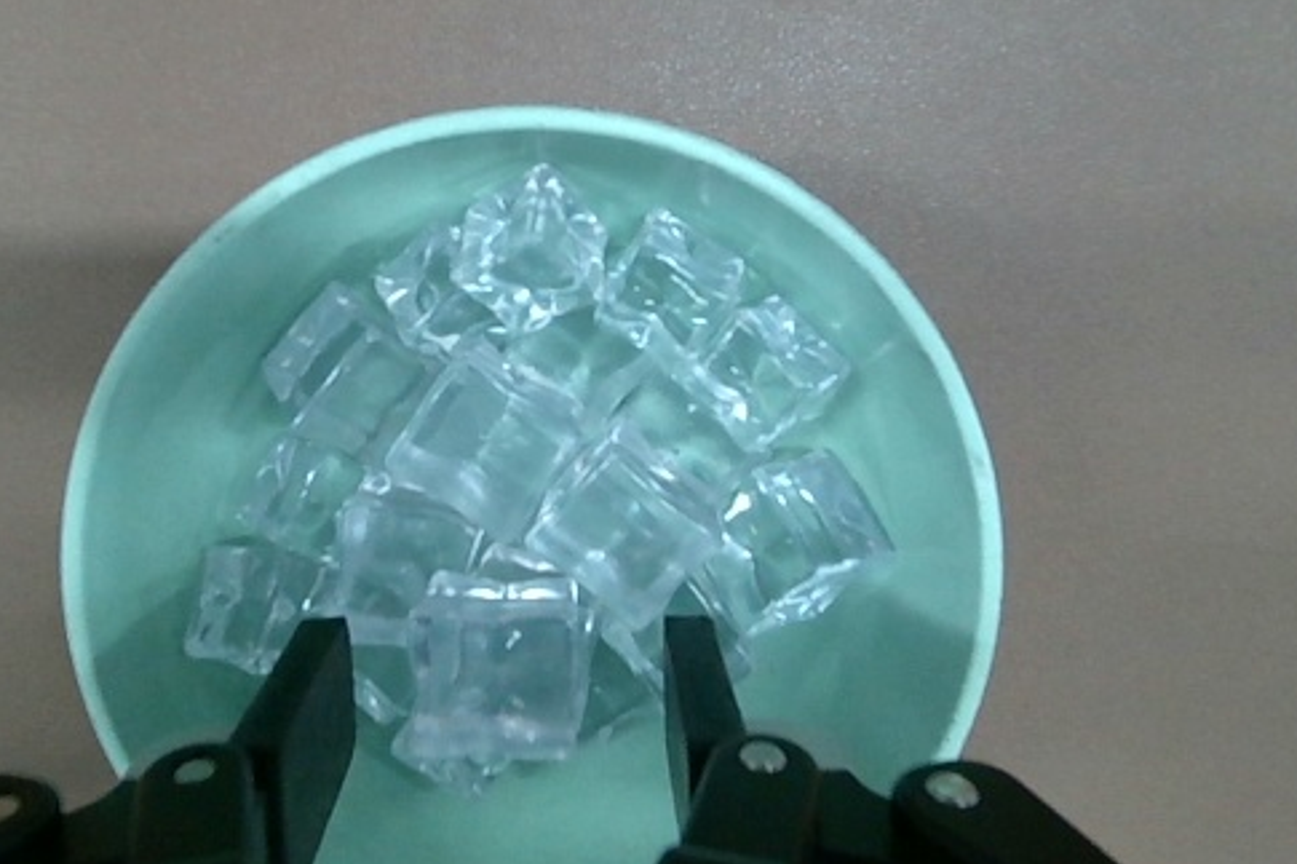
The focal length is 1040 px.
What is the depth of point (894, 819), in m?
0.107
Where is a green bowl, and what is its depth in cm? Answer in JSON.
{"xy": [878, 683], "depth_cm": 16.0}
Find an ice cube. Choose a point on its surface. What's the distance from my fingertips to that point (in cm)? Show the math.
Where the fingertips would meet: at (504, 670), depth ~ 16.4 cm
Ice cube: at (669, 290), depth ~ 16.5 cm
Ahead = object depth - fingertip depth = 16.5 - 16.4 = 0.1 cm
Right of the fingertips ~ 2.6 cm
Down from the fingertips ~ -6.0 cm
Total distance = sqrt(ahead**2 + right**2 + down**2) = sqrt(0.1**2 + 2.6**2 + (-6.0)**2) = 6.5 cm
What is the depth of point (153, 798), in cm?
10.9
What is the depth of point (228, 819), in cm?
10.5
